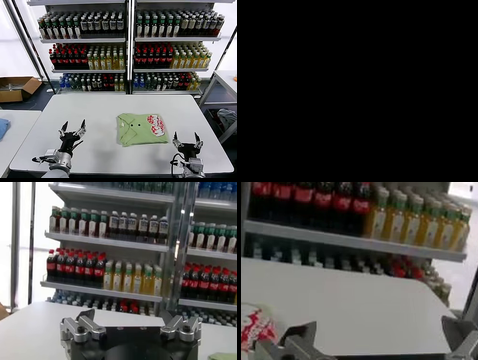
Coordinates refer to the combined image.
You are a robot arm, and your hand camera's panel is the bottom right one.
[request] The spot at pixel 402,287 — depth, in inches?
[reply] around 25.4 in
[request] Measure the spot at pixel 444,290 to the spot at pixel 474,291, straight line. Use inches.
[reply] around 5.2 in
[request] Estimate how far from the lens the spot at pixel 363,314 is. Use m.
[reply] around 0.505 m
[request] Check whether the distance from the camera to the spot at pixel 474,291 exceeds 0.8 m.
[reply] yes
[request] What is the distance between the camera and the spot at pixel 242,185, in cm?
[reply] around 104.0 cm
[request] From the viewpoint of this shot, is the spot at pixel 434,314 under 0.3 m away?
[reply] no
